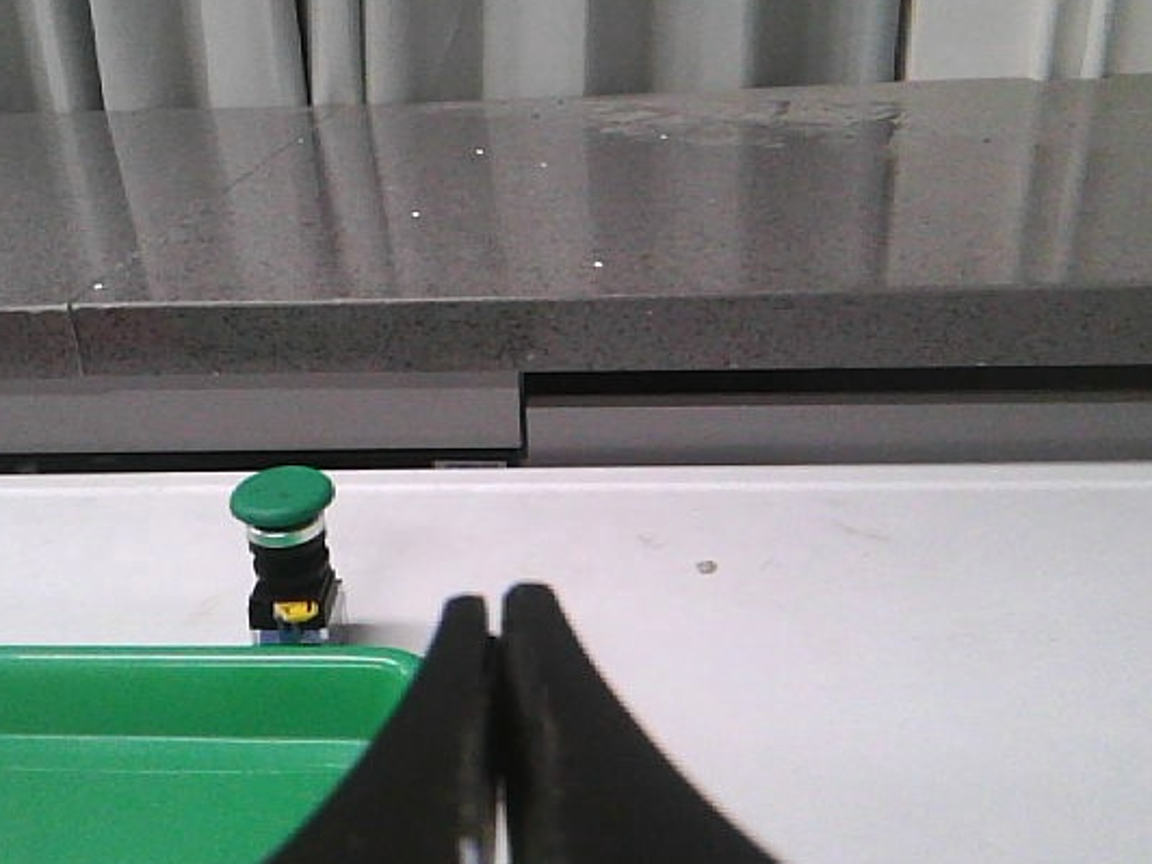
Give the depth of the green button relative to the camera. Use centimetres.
39.5 cm.
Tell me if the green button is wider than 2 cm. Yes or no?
yes
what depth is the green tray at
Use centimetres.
Roughly 37.1 cm from the viewpoint.
